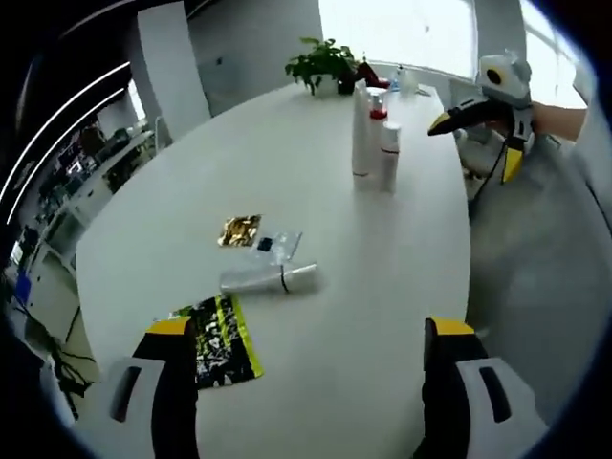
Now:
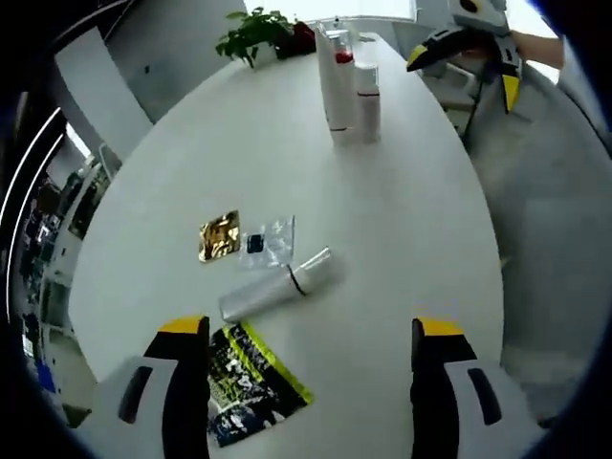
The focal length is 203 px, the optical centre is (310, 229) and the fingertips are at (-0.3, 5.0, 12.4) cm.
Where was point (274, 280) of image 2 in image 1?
[268, 274]
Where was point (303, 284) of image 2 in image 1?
[288, 283]
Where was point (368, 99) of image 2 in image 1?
[388, 155]
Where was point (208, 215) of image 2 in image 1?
[236, 212]
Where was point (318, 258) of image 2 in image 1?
[307, 269]
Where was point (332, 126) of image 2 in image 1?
[354, 170]
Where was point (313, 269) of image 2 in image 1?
[299, 275]
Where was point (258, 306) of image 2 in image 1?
[249, 288]
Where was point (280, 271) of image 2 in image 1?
[275, 269]
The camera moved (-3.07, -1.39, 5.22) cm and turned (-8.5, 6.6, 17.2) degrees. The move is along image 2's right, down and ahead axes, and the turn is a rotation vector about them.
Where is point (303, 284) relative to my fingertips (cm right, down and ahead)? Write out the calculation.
In image 1: (288, 283)
Lens distortion: small
With the camera's turn undone = (288, 283) rotated by (8.5, -6.6, -17.2) degrees = (278, 260)
Shift in x = 278 - 303 = -25 px
Pixels from centre = 278 - 310 = -32 px
Depth = (focal length * move right - pixels from centre * move ahead) / shift = (203 * (-3.07) - (-32) * 5.22) / (-25) = (-623.21 - (-167.04)) / (-25) = -456.17 / (-25) = 18.2 cm
Right of the camera = (x - centre x) * depth / focal length = (303 - 310) * 18.2 / 203 = -0.6 cm
Down from the camera = (y - centre y) * depth / focal length = (284 - 229) * 18.2 / 203 = 4.9 cm
From the fingertips = (right, down, depth) - fingertips = (-0.6, 4.9, 18.2) - (-0.3, 5.0, 12.4) = (-0.3, -0.1, 5.8) cm
Would closing now pinch that exact spot? no
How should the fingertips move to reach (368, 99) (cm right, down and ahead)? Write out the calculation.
In image 1: (388, 155)
Lens distortion: too large to triangulate
Estimated depth: about 21.1 cm
Right of the camera: about 7.4 cm
Down from the camera: about -16.4 cm
From the fingertips = (right, down, depth) - fingertips = (7.4, -16.4, 21.1) - (-0.3, 5.0, 12.4) = (7.7, -21.4, 8.7) cm
Would closing now pinch that exact spot? no
